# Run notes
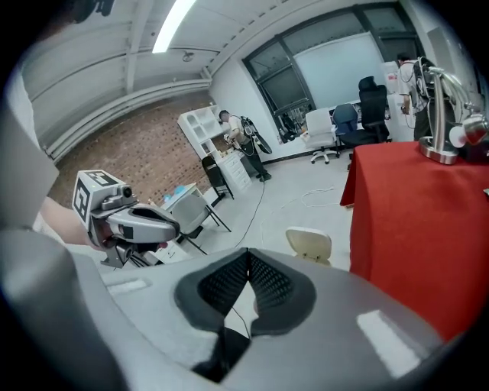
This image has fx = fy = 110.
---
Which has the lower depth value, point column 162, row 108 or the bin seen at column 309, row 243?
the bin seen at column 309, row 243
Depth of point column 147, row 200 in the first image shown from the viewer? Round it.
about 5 ft
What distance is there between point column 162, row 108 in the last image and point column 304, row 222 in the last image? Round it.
about 10 ft
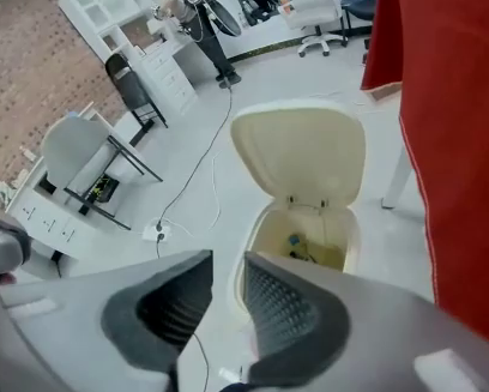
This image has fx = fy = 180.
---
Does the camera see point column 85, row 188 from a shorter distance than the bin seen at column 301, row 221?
nope
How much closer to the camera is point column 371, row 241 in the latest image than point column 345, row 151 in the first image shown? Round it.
3 ft
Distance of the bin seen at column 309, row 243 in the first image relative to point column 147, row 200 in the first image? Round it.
about 7 ft
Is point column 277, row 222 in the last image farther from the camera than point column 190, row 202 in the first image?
nope
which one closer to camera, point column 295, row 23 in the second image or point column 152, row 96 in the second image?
point column 295, row 23 in the second image
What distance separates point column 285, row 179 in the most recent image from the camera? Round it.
about 1 ft
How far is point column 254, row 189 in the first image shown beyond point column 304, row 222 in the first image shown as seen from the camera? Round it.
about 4 ft
